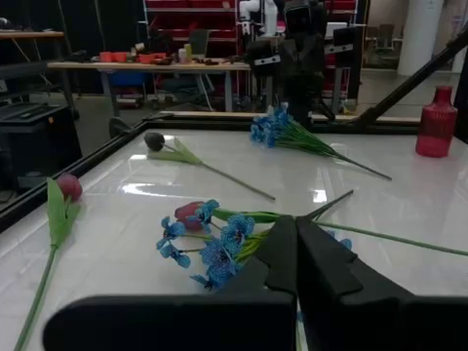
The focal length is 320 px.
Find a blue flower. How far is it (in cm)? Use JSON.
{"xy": [168, 252], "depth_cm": 31.1}
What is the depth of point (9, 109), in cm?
229.6
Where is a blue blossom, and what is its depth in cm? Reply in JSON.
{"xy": [238, 230], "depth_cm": 27.6}
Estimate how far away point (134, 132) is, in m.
0.706
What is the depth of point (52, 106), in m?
2.349
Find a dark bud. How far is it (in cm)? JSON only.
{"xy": [153, 137], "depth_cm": 61.9}
